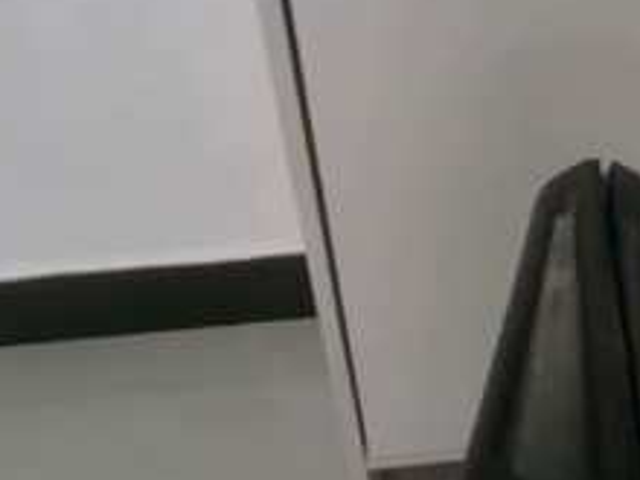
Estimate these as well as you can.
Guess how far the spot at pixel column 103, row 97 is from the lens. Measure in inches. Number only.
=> 29.3
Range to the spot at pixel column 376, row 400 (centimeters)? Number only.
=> 54.1
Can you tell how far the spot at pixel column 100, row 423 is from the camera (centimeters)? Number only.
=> 82.8
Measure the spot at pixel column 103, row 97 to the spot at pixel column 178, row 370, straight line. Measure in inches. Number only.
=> 9.6
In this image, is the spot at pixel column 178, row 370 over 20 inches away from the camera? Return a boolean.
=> true
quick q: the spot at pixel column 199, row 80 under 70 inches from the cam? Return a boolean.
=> true
